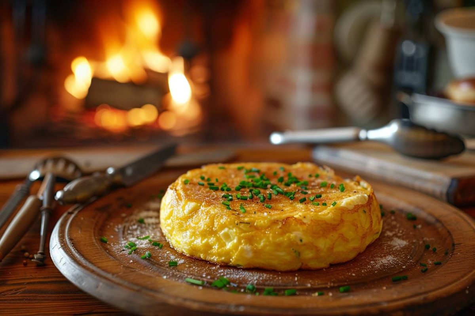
the spoon near [386, 134] vs the knife handle near [84, 188], which is further away
A) the knife handle
B) the spoon
B)
Distance between the metal utensil handle near [317, 136] and the knife near [113, 177] please
A) 43.2 cm
B) 9.7 cm
C) 16.0 cm
D) 26.3 cm
D)
How far is the knife handle near [84, 188] to the golden browned omelette near [270, 215]?
A) 17.2 cm
B) 157.9 cm
C) 36.0 cm
D) 75.3 cm
A)
Which sits in front relative to the camera, the golden browned omelette near [270, 215] or the metal utensil handle near [317, 136]?
A) the metal utensil handle
B) the golden browned omelette
B)
